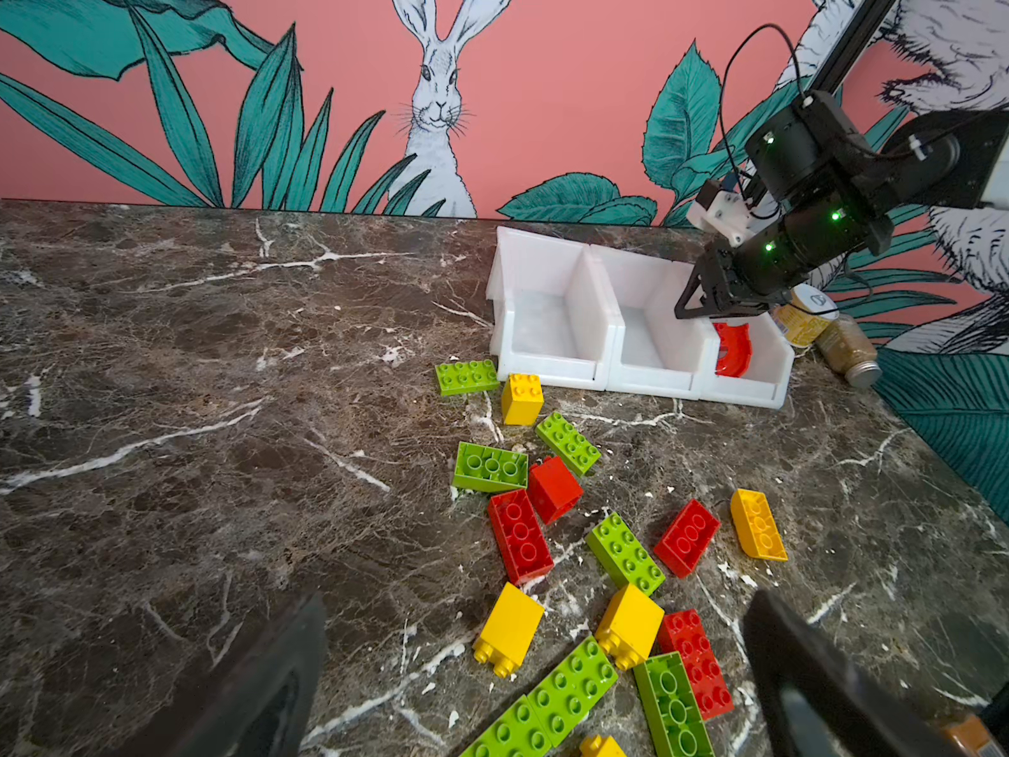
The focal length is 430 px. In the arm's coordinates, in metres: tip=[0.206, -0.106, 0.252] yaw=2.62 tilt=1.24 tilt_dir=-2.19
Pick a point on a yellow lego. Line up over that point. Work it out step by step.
Yellow lego: pixel (501, 646)
Going straight down, the gripper lands at: (413, 742)
Offset right in the picture ≈ 0.045 m
Offset up in the picture ≈ 0.043 m
Picture right, in the arm's axes = (cos(yaw), sin(yaw)) = (cos(2.62), sin(2.62)) = (-0.867, 0.498)
Picture up, in the arm's axes = (-sin(yaw), cos(yaw)) = (-0.498, -0.867)
Move = offset right × picture right + offset up × picture up = 0.045 × (-0.867, 0.498) + 0.043 × (-0.498, -0.867) = (-0.060, -0.015) m
New position = tip + move = (0.206, -0.106) + (-0.060, -0.015) = (0.146, -0.121) m
Distance to move = √((-0.060)² + (-0.015)²) = 0.062 m
Lined up before moving (within 0.02 m)? 0.062 ≥ 0.02, so no
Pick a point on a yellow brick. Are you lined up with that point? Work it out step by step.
Yellow brick: pixel (633, 617)
Going straight down, the gripper lands at: (413, 742)
Offset right in the picture ≈ 0.146 m
Offset up in the picture ≈ 0.068 m
Picture right, in the arm's axes = (cos(yaw), sin(yaw)) = (cos(2.62), sin(2.62)) = (-0.867, 0.498)
Picture up, in the arm's axes = (-sin(yaw), cos(yaw)) = (-0.498, -0.867)
Move = offset right × picture right + offset up × picture up = 0.146 × (-0.867, 0.498) + 0.068 × (-0.498, -0.867) = (-0.160, 0.014) m
New position = tip + move = (0.206, -0.106) + (-0.160, 0.014) = (0.046, -0.092) m
Distance to move = √((-0.160)² + 0.014²) = 0.161 m
Lined up (within 0.02 m)? 0.161 ≥ 0.02, so no
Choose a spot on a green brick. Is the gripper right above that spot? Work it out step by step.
Green brick: pixel (620, 553)
Going straight down, the gripper lands at: (413, 742)
Offset right in the picture ≈ 0.150 m
Offset up in the picture ≈ 0.117 m
Picture right, in the arm's axes = (cos(yaw), sin(yaw)) = (cos(2.62), sin(2.62)) = (-0.867, 0.498)
Picture up, in the arm's axes = (-sin(yaw), cos(yaw)) = (-0.498, -0.867)
Move = offset right × picture right + offset up × picture up = 0.150 × (-0.867, 0.498) + 0.117 × (-0.498, -0.867) = (-0.188, -0.027) m
New position = tip + move = (0.206, -0.106) + (-0.188, -0.027) = (0.018, -0.133) m
Distance to move = √((-0.188)² + (-0.027)²) = 0.190 m
Lined up (within 0.02 m)? 0.190 ≥ 0.02, so no
